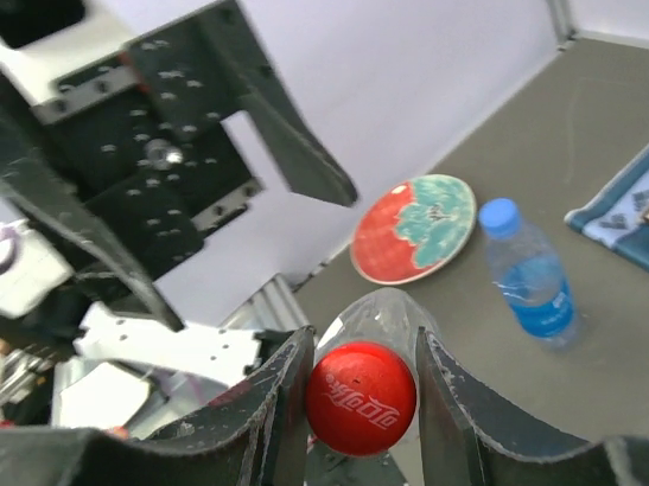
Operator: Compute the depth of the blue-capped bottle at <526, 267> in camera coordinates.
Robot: The blue-capped bottle at <526, 267> lies at roughly 42.8 cm from the camera.
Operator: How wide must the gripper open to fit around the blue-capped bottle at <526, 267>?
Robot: A grasp on the blue-capped bottle at <526, 267> requires a jaw opening of about 6.3 cm.
